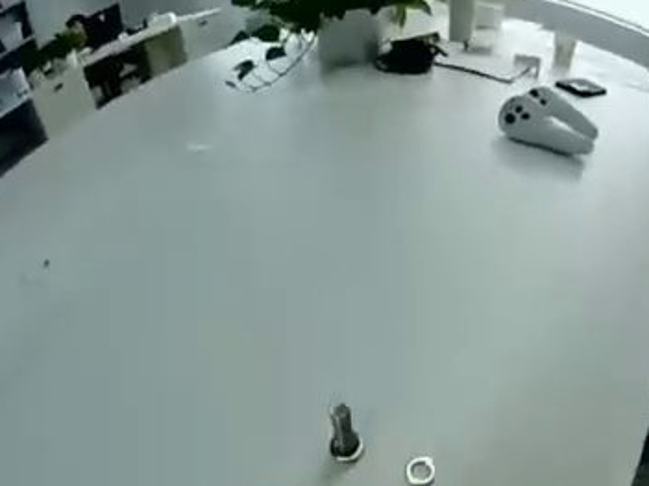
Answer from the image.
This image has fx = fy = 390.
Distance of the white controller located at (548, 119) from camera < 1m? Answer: Yes.
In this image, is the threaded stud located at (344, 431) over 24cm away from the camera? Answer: No.
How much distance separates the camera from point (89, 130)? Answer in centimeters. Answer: Around 76.3cm.
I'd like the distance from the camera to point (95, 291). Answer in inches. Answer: Around 13.6in.
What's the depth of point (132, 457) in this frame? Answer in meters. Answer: Around 0.215m.
